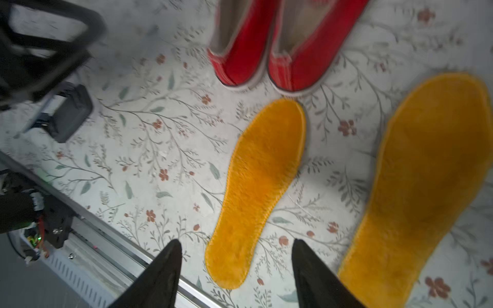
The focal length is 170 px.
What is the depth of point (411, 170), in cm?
16.4
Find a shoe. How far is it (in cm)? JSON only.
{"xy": [314, 23], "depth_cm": 15.7}
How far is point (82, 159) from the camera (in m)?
0.317
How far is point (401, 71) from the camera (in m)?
0.181
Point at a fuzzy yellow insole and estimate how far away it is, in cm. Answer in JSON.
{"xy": [267, 153], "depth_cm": 21.0}
